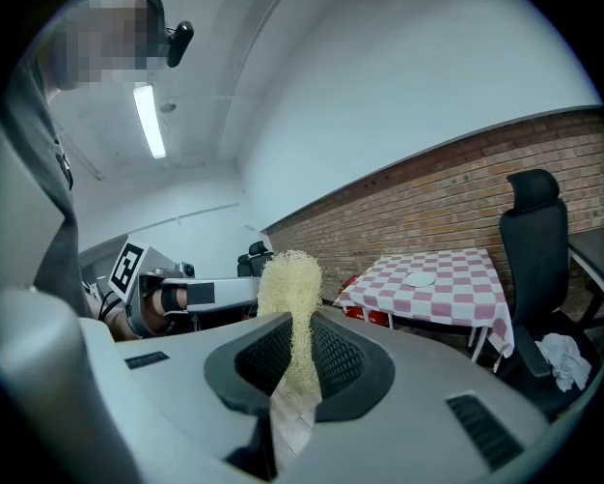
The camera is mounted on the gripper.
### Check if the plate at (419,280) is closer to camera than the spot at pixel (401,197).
Yes.

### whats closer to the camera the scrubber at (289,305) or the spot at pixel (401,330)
The scrubber at (289,305).

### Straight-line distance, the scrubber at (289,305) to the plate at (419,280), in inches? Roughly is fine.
33 in.

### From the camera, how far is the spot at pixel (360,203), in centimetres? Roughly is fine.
124 cm.

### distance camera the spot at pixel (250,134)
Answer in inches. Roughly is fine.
82 in.

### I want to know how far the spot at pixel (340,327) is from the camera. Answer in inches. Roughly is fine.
3 in.

